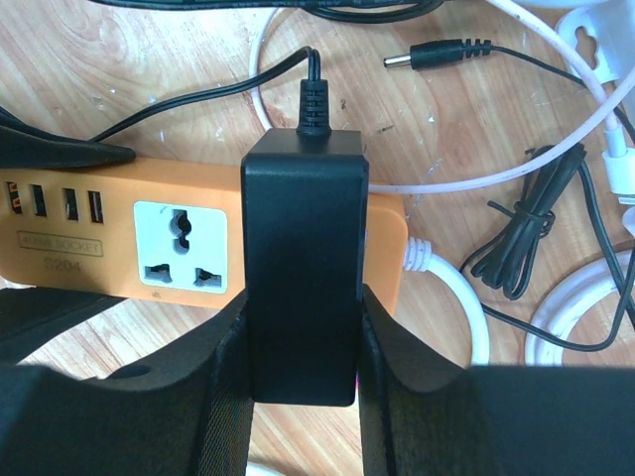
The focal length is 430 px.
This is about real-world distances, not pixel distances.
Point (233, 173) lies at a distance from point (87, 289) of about 74 millimeters.
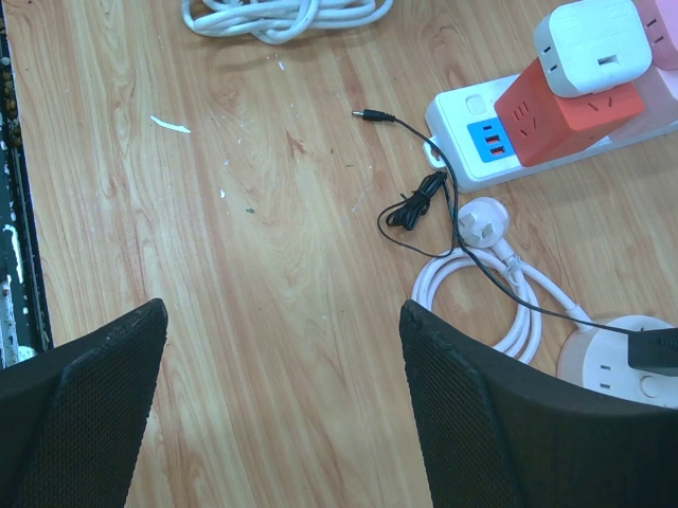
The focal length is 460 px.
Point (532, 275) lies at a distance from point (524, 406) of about 314 millimeters.
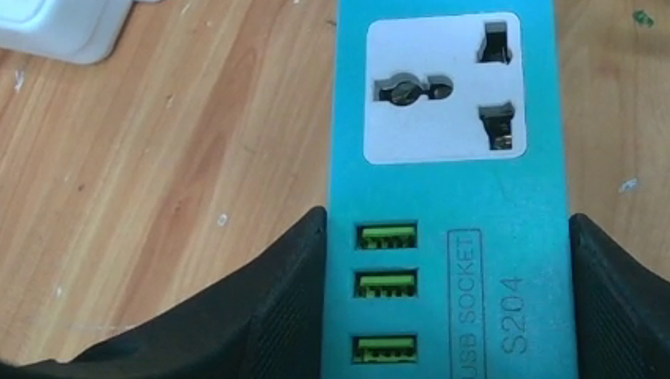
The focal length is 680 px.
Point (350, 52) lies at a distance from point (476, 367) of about 67 millimeters.
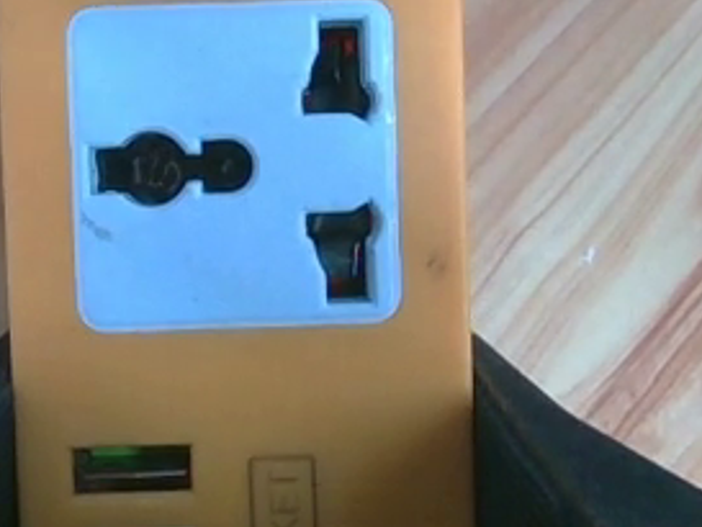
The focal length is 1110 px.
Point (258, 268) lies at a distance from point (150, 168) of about 15 millimeters.
